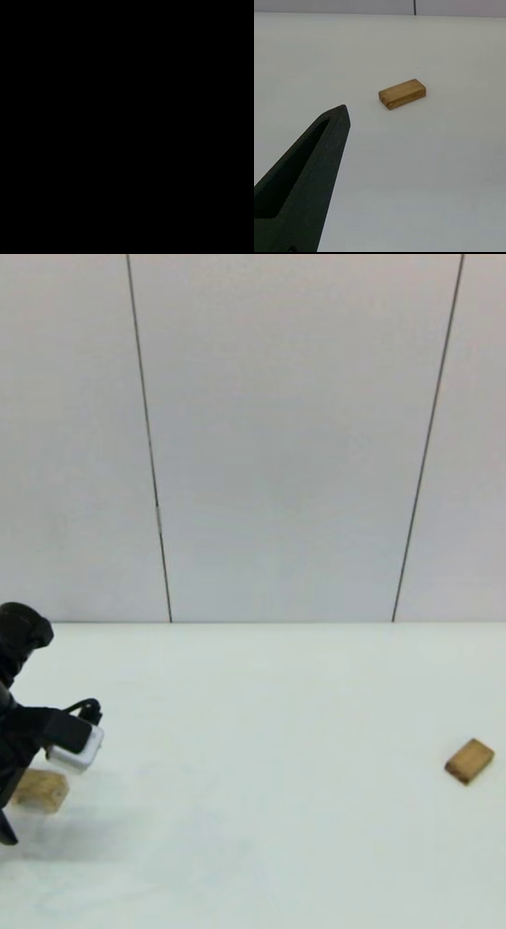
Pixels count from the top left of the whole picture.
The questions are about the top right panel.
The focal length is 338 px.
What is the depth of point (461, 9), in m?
0.68
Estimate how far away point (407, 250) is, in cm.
33.4
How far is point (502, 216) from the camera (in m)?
0.36
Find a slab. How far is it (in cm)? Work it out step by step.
Position in the image: (402, 94)
Edge pixels: (381, 101), (424, 86)
Span in the image = sqrt((424 - 381)^2 + (101 - 86)^2) = 46 px
Physical span: about 6.9 cm
Distance from the camera = focal length * physical span / span in the image = 338 * 6.9 / 46 = 50.7 cm
